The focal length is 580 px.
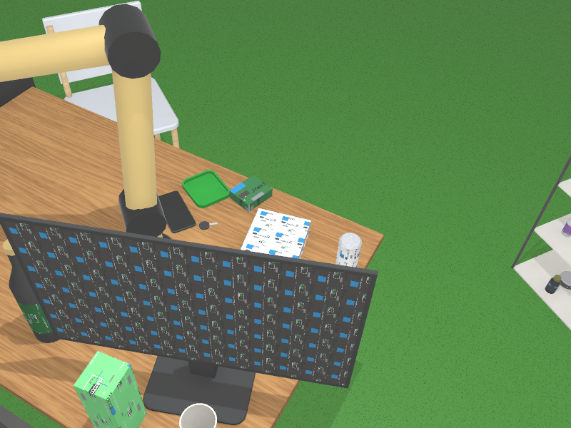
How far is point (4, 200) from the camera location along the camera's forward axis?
1580mm

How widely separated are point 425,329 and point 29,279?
179.7 cm

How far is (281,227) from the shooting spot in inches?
59.34

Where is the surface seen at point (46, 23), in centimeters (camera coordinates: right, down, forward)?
(-101.1, -80.3, 243.6)

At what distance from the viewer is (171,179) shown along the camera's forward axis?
1.66 m

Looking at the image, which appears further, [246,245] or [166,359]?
[246,245]

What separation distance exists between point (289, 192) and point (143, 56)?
2.00 metres

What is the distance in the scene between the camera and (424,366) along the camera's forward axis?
233.7 centimetres

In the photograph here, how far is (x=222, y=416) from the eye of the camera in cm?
118.2

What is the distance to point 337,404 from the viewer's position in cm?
221.4

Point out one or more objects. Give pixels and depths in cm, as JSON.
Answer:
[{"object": "phone", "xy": [176, 212], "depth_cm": 156.5}, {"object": "box", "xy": [250, 193], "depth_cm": 159.3}, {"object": "monitor", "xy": [195, 309], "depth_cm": 103.4}, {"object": "can", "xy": [348, 250], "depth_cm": 134.3}]

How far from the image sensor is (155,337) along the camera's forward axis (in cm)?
113.1

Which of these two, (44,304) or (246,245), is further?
(246,245)

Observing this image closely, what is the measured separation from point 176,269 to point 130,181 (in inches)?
13.93

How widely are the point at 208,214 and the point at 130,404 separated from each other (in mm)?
606

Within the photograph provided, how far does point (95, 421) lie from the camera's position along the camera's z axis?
1.10 metres

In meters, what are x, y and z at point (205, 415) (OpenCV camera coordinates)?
(-0.156, 0.396, 1.133)
